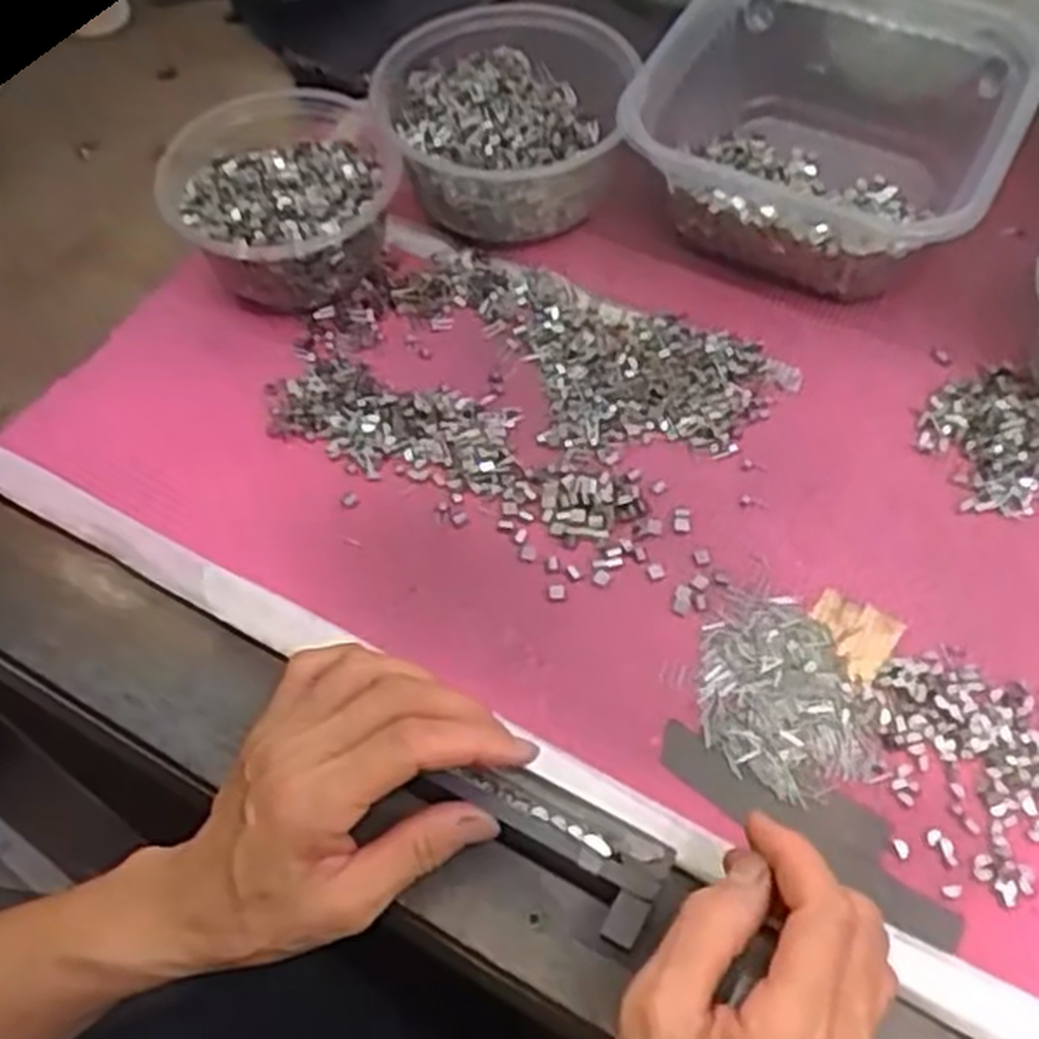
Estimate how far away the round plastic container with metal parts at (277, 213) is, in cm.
54.2
